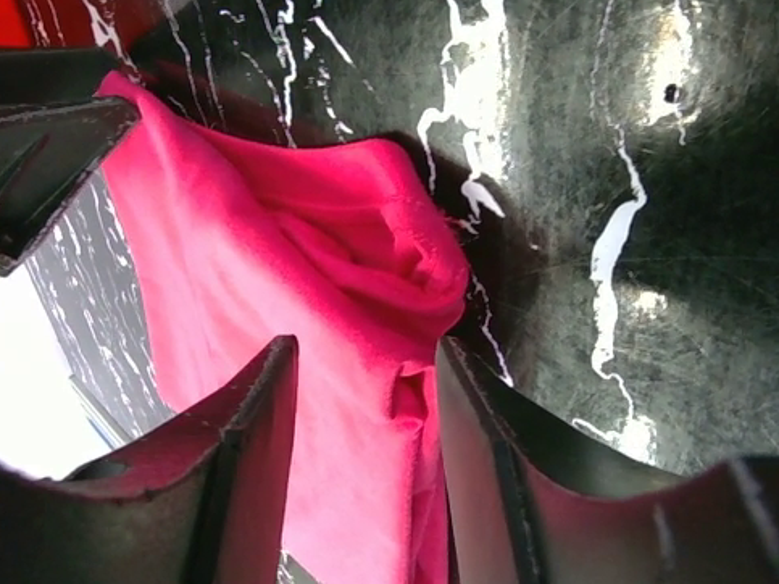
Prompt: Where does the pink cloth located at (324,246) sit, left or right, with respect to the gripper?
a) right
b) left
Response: b)

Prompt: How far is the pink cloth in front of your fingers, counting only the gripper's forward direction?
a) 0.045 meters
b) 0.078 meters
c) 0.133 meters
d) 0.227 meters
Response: a)

